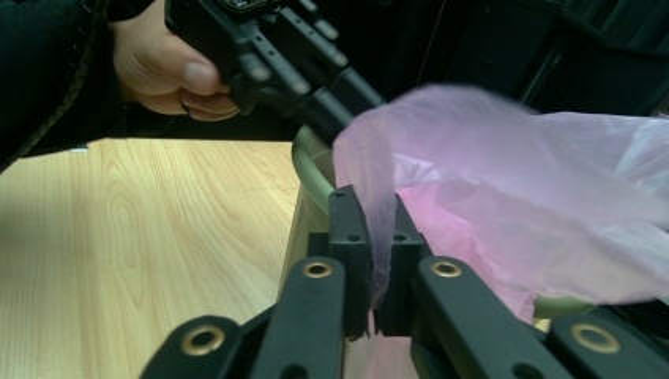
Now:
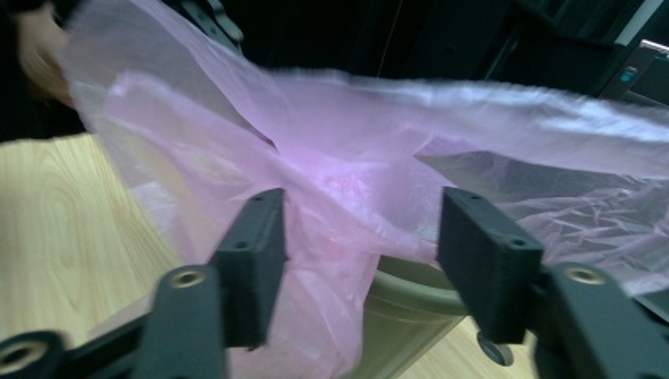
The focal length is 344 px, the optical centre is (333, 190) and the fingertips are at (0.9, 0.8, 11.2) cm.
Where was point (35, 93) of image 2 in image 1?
[125, 96]
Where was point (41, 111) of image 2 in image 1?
[124, 110]
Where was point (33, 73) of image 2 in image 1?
[125, 74]
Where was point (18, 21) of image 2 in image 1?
[115, 28]
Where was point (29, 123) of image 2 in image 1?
[115, 119]
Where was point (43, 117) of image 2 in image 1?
[128, 114]
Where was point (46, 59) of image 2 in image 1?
[142, 60]
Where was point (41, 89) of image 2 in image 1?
[130, 89]
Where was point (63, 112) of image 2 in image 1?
[144, 112]
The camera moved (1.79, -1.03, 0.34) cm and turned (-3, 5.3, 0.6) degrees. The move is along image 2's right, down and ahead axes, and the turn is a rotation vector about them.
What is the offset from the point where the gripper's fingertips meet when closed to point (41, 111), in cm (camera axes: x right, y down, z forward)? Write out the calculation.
Match in image 1: (124, 110)
Lens distortion: small
Corrected for the turn = (124, 110) rotated by (3, -5.3, -0.6) degrees = (73, 87)
Parallax in x = 73 - 41 = 32 px
Pixels from centre = 73 - 333 = -260 px
Depth = (focal length × move right - pixels from centre × move ahead) / parallax = (344 × 1.79 - (-260) × 0.34) / 32 = (615.76 - (-88.4)) / 32 = 704.16 / 32 = 22.0 cm
Right of the camera ≈ -18.9 cm
Down from the camera ≈ -5.1 cm
Offset = (right, down, depth) - fingertips = (-18.9, -5.1, 22.0) - (0.9, 0.8, 11.2) = (-19.8, -5.9, 10.8) cm
Between the fingers? no
